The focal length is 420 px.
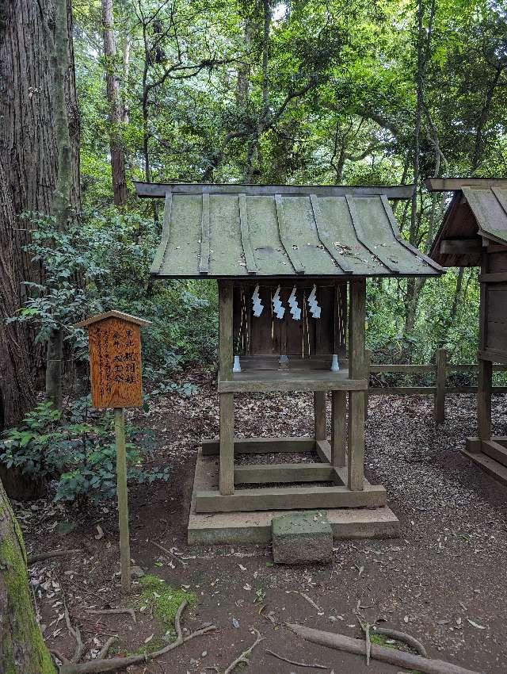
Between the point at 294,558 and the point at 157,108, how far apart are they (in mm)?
9858

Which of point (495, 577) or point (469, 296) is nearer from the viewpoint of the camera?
point (495, 577)

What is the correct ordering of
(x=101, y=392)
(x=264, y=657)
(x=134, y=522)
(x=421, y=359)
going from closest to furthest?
(x=264, y=657) < (x=101, y=392) < (x=134, y=522) < (x=421, y=359)

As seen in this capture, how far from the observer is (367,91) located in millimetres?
9789

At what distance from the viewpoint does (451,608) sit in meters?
3.32

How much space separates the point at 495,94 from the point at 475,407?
6878mm

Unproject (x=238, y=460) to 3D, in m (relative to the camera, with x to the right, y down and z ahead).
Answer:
(-0.22, 1.77, 6.05)

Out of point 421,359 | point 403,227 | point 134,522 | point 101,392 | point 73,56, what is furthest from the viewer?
point 403,227

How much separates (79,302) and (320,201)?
2823 millimetres

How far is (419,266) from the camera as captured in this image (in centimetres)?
400

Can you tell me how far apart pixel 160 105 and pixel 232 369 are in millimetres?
7960

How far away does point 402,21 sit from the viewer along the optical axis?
10.6 m

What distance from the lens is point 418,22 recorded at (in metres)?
8.86

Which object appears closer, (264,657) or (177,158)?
(264,657)

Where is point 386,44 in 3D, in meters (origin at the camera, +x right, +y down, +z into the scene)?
(3.11, -6.81, 9.81)

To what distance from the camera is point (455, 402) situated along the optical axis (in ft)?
28.5

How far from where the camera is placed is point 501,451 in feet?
18.8

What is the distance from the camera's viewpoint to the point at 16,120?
15.9 feet

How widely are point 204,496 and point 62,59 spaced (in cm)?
482

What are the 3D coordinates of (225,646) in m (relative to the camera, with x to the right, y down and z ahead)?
(-0.20, 2.17, 2.96)

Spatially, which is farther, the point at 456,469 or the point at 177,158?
the point at 177,158

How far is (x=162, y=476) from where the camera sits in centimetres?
414

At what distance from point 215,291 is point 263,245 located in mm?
5994
